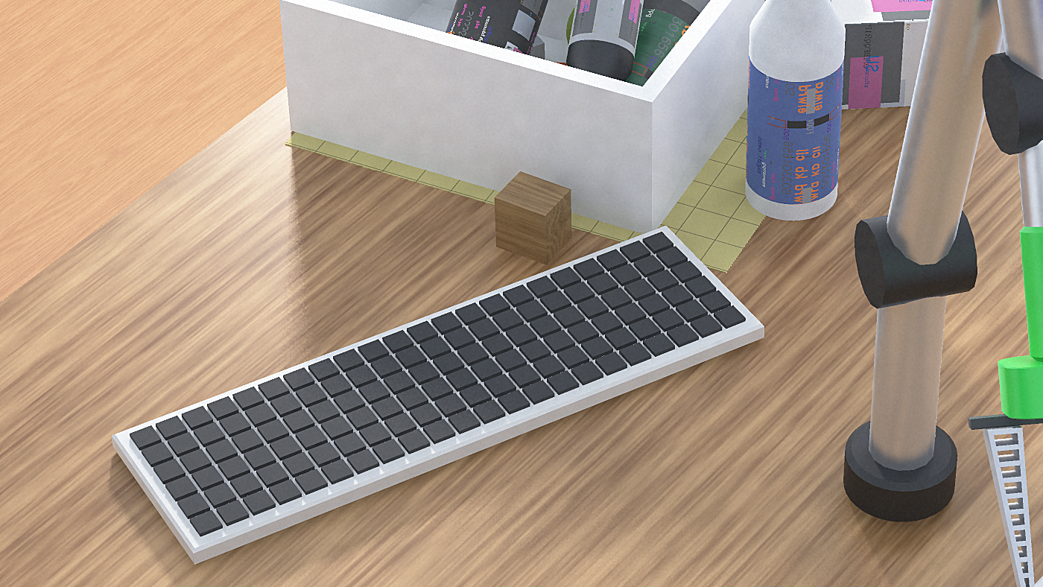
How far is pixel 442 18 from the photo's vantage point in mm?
2515

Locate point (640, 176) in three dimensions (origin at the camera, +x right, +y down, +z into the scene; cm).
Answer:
(8.5, -8.3, 227.4)

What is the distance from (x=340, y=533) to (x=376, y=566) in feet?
0.129

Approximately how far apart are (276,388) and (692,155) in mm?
377

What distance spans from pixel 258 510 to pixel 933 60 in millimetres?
553

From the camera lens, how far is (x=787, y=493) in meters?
2.097

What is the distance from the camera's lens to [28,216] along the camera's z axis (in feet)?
11.961

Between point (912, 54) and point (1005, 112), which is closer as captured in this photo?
point (1005, 112)

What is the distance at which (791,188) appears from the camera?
229.5 cm

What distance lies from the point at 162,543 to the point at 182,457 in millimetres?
66

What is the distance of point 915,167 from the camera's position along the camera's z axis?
188.0 centimetres

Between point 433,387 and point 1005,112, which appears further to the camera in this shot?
point 433,387

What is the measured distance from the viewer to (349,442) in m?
2.118

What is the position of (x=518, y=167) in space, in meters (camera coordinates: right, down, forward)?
(-0.002, -0.092, 2.325)

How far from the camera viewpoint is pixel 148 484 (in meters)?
2.097

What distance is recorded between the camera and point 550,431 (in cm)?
214.8
